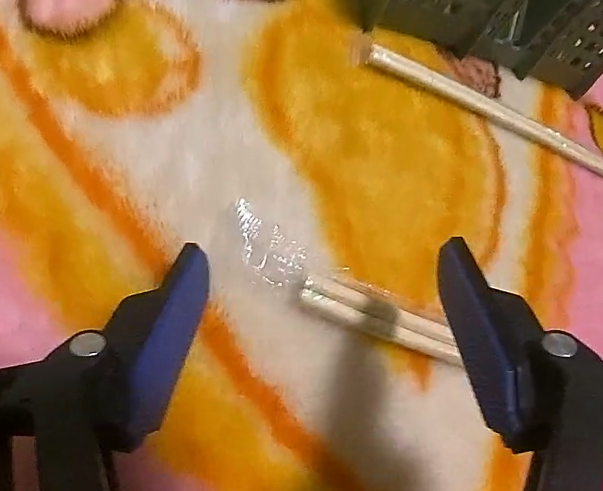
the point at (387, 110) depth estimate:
18.7cm
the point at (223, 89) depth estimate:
15.9cm
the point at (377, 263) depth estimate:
15.6cm
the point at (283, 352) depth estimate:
13.2cm
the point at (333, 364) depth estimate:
13.6cm
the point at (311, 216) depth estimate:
15.3cm
